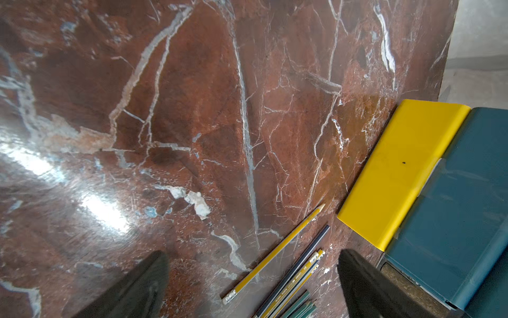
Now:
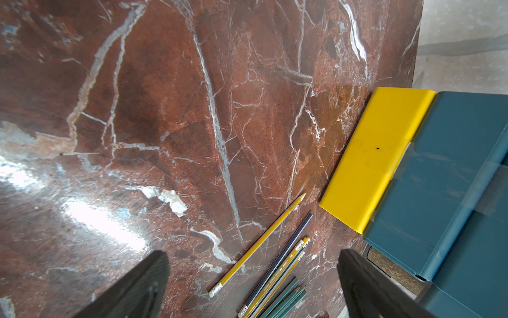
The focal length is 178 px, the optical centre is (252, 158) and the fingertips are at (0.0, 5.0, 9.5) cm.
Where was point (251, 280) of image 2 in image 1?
[263, 290]
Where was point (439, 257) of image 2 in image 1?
[473, 284]
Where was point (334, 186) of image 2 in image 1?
[354, 198]
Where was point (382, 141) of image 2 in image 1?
[409, 156]
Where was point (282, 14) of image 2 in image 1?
[318, 21]
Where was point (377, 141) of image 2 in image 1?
[404, 155]
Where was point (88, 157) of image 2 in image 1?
[124, 154]
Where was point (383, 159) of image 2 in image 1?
[409, 174]
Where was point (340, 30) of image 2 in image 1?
[371, 40]
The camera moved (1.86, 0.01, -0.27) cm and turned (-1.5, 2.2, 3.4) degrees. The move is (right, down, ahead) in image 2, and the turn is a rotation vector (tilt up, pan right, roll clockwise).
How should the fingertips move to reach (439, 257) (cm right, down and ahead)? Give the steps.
Same point in image 1: (473, 284)
Lens distortion: small
Without the rotation = (473, 284) rotated by (1.5, -2.2, -3.4) degrees = (459, 259)
Parallax in x = 459 − 439 = 20 px
Pixels from centre = 459 − 252 = 207 px
Depth = (focal length × move right − pixels from centre × move ahead) / parallax = (178 × 1.86 − 207 × (-0.27)) / 20 = (331.08 − (-55.89)) / 20 = 386.97 / 20 = 19.3 cm
Right of the camera ≈ 20.3 cm
Down from the camera ≈ 10.0 cm
Offset = (right, down, depth) − fingertips = (20.3, 10.0, 19.3) − (0.0, 5.0, 9.5) = (20.3, 5.0, 9.8) cm
Between the fingers? no
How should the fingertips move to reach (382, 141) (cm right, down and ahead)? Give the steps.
Same point in image 1: (409, 156)
Lens distortion: small
Without the rotation = (409, 156) rotated by (1.5, -2.2, -3.4) degrees = (397, 143)
Parallax in x = 397 − 382 = 15 px
Pixels from centre = 397 − 252 = 145 px
Depth = (focal length × move right − pixels from centre × move ahead) / parallax = (178 × 1.86 − 145 × (-0.27)) / 15 = (331.08 − (-39.15)) / 15 = 370.23 / 15 = 24.7 cm
Right of the camera ≈ 18.0 cm
Down from the camera ≈ -2.1 cm
Offset = (right, down, depth) − fingertips = (18.0, -2.1, 24.7) − (0.0, 5.0, 9.5) = (18.0, -7.1, 15.2) cm
Between the fingers? no
